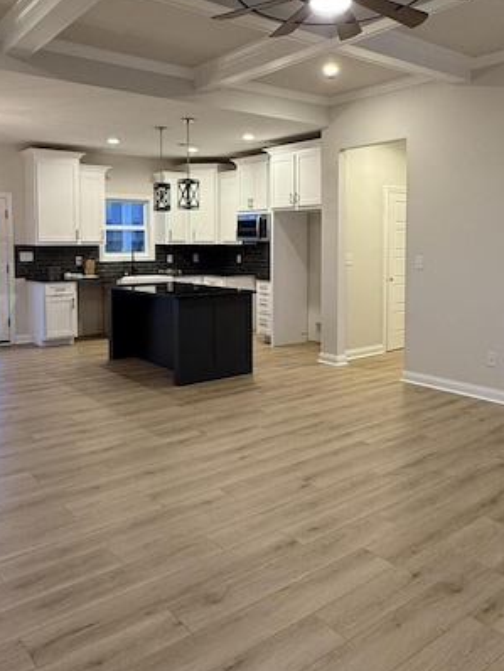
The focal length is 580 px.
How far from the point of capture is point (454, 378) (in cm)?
546

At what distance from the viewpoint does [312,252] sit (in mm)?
8150

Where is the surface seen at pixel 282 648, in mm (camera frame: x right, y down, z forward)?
(110, 1090, 2187)

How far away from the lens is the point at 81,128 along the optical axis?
664cm

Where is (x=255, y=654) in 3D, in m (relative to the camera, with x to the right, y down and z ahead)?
(0.01, 1.10, 2.16)

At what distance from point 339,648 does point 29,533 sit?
64.8 inches

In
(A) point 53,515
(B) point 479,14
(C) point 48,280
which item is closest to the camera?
(A) point 53,515

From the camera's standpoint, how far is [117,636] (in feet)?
7.47

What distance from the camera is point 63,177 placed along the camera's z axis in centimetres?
786

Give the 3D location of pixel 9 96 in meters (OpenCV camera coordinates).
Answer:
(-2.17, -2.16, 5.01)

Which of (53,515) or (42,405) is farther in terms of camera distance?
(42,405)

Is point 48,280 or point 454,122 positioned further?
point 48,280

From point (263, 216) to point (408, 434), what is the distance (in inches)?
186

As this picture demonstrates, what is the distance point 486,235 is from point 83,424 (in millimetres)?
3766

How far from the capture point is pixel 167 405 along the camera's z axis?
517 centimetres

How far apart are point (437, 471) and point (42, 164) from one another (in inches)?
254

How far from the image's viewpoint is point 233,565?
270 cm

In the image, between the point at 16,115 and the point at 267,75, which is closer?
the point at 267,75

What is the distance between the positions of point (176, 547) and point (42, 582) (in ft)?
1.94

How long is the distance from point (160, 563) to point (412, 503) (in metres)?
1.40

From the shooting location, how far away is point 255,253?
29.7 feet

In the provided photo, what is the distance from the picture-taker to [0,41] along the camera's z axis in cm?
405

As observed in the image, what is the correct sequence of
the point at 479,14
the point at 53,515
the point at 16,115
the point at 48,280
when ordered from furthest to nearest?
1. the point at 48,280
2. the point at 16,115
3. the point at 479,14
4. the point at 53,515
